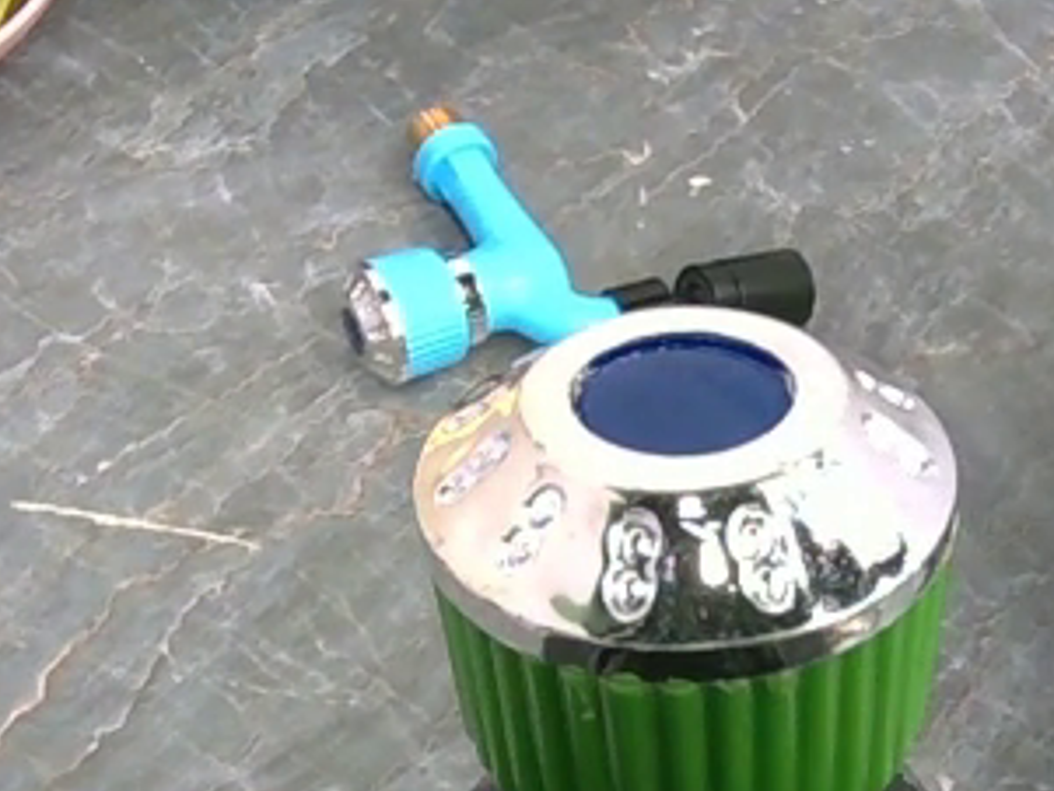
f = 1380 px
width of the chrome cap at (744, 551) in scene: 1.5 inches
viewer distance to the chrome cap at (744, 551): 3.4 inches
